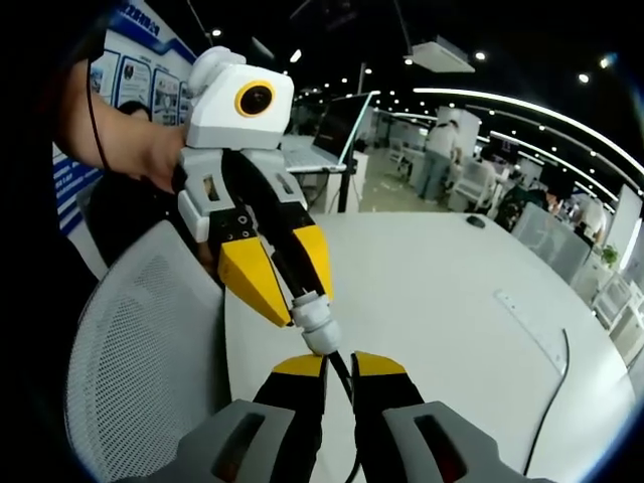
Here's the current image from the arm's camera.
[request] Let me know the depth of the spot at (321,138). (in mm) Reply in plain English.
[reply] The scene depth at the spot at (321,138) is 726 mm.
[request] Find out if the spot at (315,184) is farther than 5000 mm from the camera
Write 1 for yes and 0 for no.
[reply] 0
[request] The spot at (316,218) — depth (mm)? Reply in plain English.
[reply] The depth of the spot at (316,218) is 616 mm.
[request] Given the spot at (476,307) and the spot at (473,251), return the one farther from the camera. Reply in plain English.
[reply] When the spot at (476,307) and the spot at (473,251) are compared by camera distance, the farther is the spot at (473,251).
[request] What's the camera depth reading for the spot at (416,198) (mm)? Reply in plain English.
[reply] The range from the camera to the spot at (416,198) is 3448 mm.
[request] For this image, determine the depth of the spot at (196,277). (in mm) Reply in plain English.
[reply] The estimated depth of the spot at (196,277) from the camera is 287 mm.
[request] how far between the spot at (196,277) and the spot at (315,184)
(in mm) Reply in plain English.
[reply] In the real scene, the spot at (196,277) and the spot at (315,184) are separated by 2361 mm, point to point.
